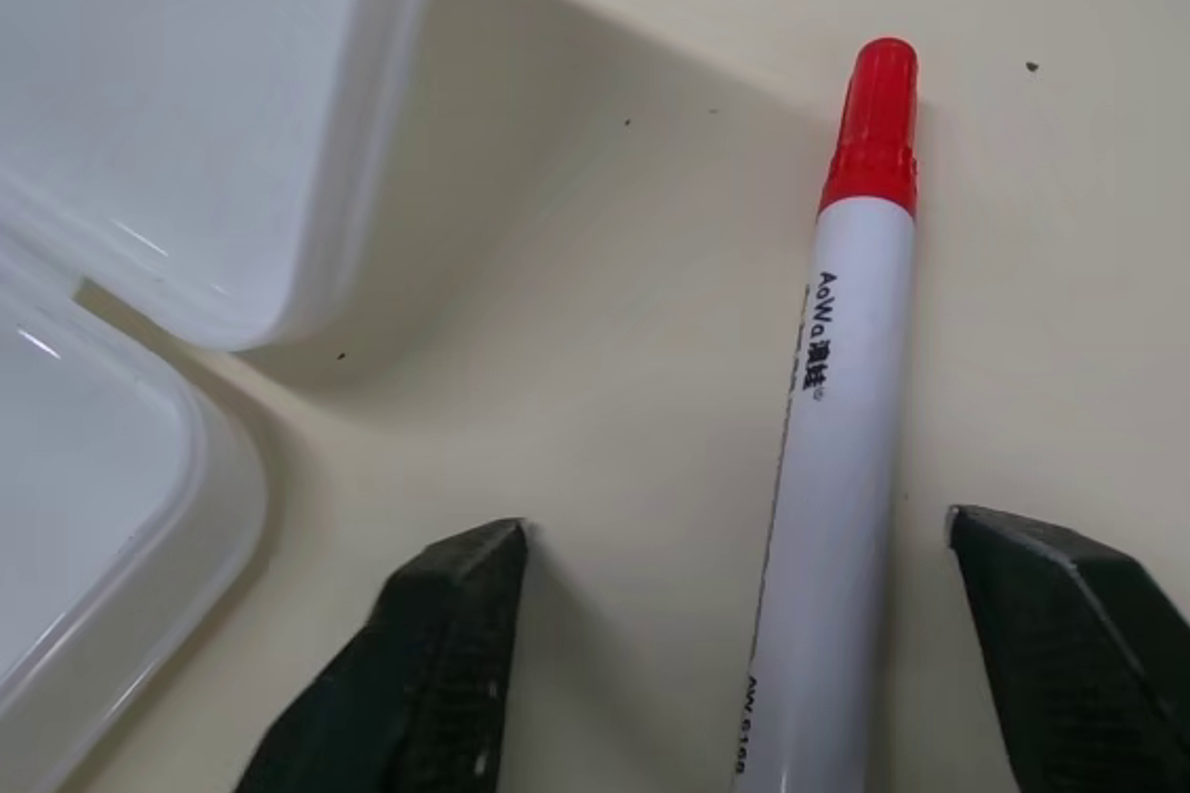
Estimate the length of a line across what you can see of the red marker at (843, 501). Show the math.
Physical span ≈ 1.4 cm
Edge pixels: (774, 494), (889, 507)
Span in the image = √((889 - 774)² + (507 - 494)²) = 116 px
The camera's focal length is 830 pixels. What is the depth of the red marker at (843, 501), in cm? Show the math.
Depth = focal length · physical span / span in the image = 830 · 1.4 / 116 = 10.0 cm
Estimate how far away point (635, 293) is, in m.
0.12
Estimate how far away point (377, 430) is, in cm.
11.0
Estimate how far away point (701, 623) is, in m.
0.10
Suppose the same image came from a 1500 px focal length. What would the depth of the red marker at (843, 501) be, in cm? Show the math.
Depth = focal length · physical span / span in the image = 1500 · 1.4 / 116 = 18.1 cm
